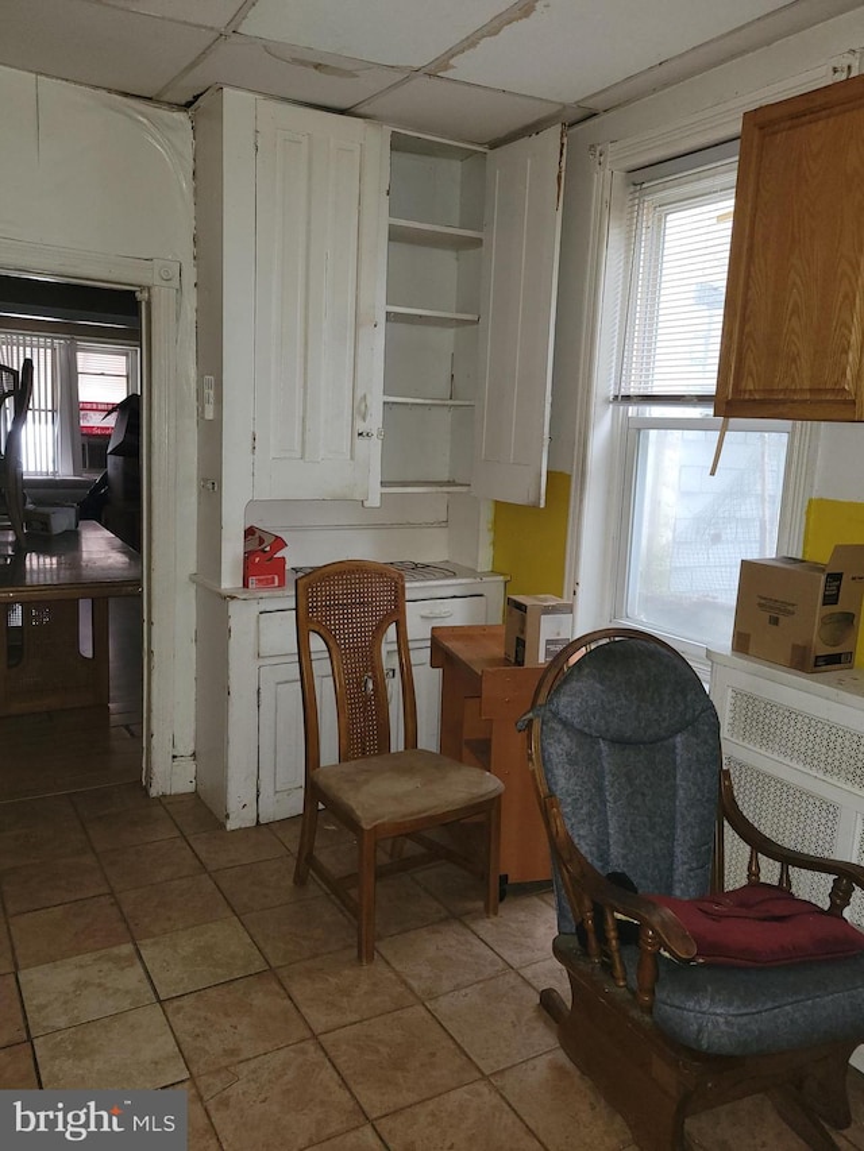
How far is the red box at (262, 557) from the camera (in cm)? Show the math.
Edge pixels: (257, 527), (257, 589)
Physical span ≈ 23.7 cm
Span in the image = 589 - 527 = 62 px
Focal length ≈ 910 px
Depth = focal length × physical span / span in the image = 910 × 23.7 / 62 = 347.9 cm
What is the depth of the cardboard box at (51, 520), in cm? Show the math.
Edge pixels: (24, 519), (78, 521)
Physical span ≈ 33.1 cm
Span in the image = √((78 - 24)² + (521 - 519)²) = 54 px
Depth = focal length × physical span / span in the image = 910 × 33.1 / 54 = 557.8 cm
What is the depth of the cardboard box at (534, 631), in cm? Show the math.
Edge pixels: (538, 595), (538, 666)
Physical span ≈ 23.3 cm
Span in the image = 666 - 595 = 71 px
Depth = focal length × physical span / span in the image = 910 × 23.3 / 71 = 298.6 cm
